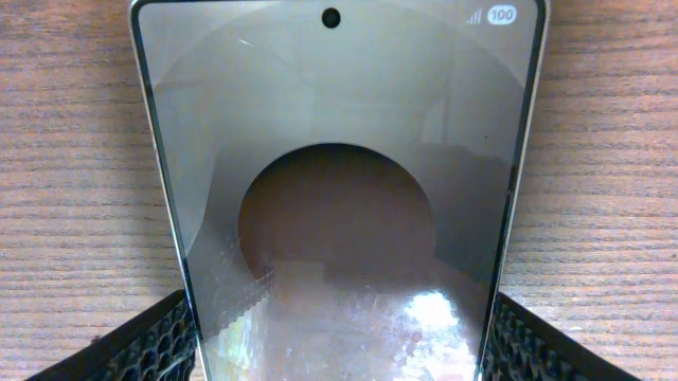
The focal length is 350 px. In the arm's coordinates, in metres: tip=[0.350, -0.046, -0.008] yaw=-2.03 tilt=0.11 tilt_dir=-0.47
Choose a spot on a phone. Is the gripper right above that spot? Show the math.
Phone: at (340, 107)
Spot straight below the gripper: (338, 312)
Offset right in the image ≈ -0.001 m
Offset up in the image ≈ 0.055 m
Image right, in the arm's axes = (cos(yaw), sin(yaw)) = (cos(-2.03), sin(-2.03)) = (-0.443, -0.896)
Image up, in the arm's axes = (-sin(yaw), cos(yaw)) = (0.896, -0.443)
Move = offset right × image right + offset up × image up = -0.001 × (-0.443, -0.896) + 0.055 × (0.896, -0.443) = (0.050, -0.023) m
New position = tip + move = (0.350, -0.046) + (0.050, -0.023) = (0.400, -0.069) m
Distance to move = √(0.050² + (-0.023)²) = 0.055 m
Lined up (within 0.02 m)? 0.055 ≥ 0.02, so no
